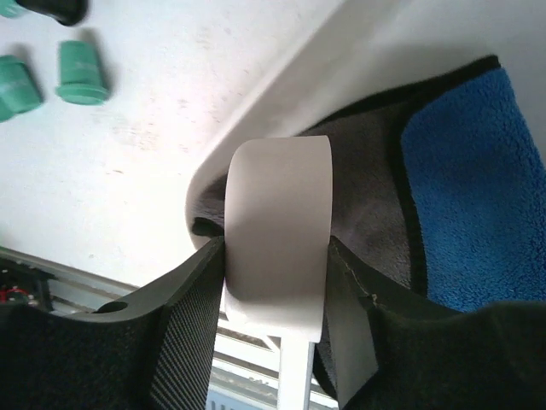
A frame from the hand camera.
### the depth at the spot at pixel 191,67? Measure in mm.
245

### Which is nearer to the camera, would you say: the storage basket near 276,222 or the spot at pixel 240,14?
storage basket near 276,222

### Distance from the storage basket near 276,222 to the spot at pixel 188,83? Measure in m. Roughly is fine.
0.17

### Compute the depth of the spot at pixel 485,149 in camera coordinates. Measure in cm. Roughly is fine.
17

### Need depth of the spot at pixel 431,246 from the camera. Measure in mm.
180

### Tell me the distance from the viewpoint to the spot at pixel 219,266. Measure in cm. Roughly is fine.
13

